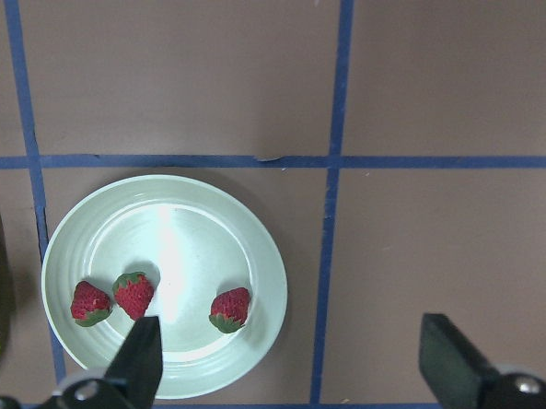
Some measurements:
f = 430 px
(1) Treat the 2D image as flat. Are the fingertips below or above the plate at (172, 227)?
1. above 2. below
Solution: 2. below
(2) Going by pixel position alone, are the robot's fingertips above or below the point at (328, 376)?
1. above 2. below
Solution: 1. above
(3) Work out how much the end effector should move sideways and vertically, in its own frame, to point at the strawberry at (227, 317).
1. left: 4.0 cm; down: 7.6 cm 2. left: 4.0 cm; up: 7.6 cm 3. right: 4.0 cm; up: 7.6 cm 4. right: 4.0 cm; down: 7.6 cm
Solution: 1. left: 4.0 cm; down: 7.6 cm
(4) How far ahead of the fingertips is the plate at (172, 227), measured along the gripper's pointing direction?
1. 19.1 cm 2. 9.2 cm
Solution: 1. 19.1 cm
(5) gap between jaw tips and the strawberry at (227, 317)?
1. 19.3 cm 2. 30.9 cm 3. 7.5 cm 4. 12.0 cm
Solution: 1. 19.3 cm
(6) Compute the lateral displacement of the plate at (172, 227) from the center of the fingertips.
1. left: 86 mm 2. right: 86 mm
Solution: 1. left: 86 mm
